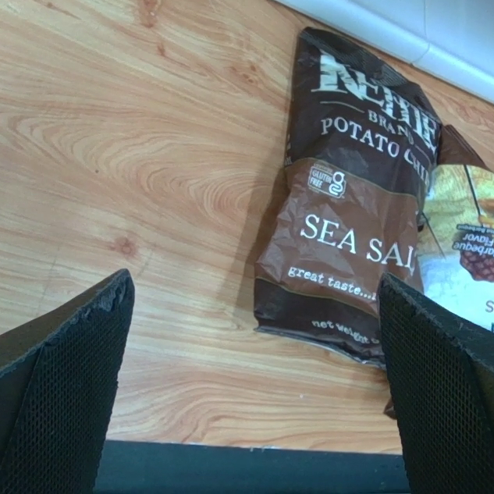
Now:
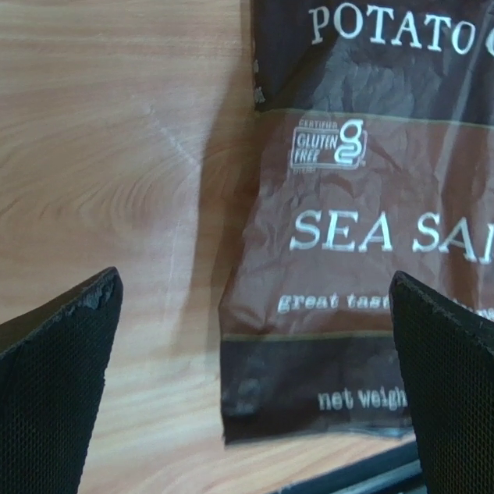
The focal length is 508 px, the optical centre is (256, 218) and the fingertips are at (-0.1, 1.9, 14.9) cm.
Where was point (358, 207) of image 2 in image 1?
[338, 221]
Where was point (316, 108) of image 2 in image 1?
[323, 159]
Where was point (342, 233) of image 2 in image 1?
[329, 234]
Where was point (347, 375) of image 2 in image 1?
[329, 315]
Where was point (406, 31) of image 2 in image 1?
[367, 137]
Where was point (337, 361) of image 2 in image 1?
[323, 308]
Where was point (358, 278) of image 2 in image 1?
[336, 266]
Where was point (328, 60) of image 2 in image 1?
[329, 139]
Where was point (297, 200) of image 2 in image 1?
[308, 206]
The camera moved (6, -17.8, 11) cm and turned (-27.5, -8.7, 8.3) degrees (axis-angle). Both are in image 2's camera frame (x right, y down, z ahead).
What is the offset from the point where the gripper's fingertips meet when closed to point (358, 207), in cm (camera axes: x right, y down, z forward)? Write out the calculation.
Same point in image 1: (338, 221)
Lens distortion: small
Corrected for the turn = (338, 221) rotated by (27.5, 8.7, -8.3) degrees = (417, -69)
Shift in y = -69 - 207 = -276 px
Pixels from centre = -69 - 218 = -287 px
Depth = (focal length · move down - pixels from centre · move ahead) / shift = (508 · (-17.8) - (-287) · 11) / (-276) = (-9042.4 - (-3157)) / (-276) = -5885.4 / (-276) = 21.3 cm
Right of the camera = (x - centre x) · depth / focal length = (358 - 256) · 21.3 / 508 = 4.3 cm
Down from the camera = (y - centre y) · depth / focal length = (207 - 218) · 21.3 / 508 = -0.5 cm
From the fingertips = (right, down, depth) - fingertips = (4.3, -0.5, 21.3) - (-0.1, 1.9, 14.9) = (4.4, -2.4, 6.4) cm
If I closed now, would that point be between the fingertips? no
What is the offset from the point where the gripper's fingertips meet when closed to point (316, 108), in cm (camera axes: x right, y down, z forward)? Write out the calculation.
Same point in image 1: (323, 159)
Lens distortion: small
Corrected for the turn = (323, 159) rotated by (27.5, 8.7, -8.3) degrees = (396, -153)
Shift in y = -153 - 108 = -261 px
Pixels from centre = -153 - 218 = -371 px
Depth = (focal length · move down - pixels from centre · move ahead) / shift = (508 · (-17.8) - (-371) · 11) / (-261) = (-9042.4 - (-4081)) / (-261) = -4961.4 / (-261) = 19.0 cm
Right of the camera = (x - centre x) · depth / focal length = (316 - 256) · 19.0 / 508 = 2.2 cm
Down from the camera = (y - centre y) · depth / focal length = (108 - 218) · 19.0 / 508 = -4.1 cm
From the fingertips = (right, down, depth) - fingertips = (2.2, -4.1, 19.0) - (-0.1, 1.9, 14.9) = (2.3, -6.0, 4.1) cm
If I closed now, would that point be between the fingertips? no
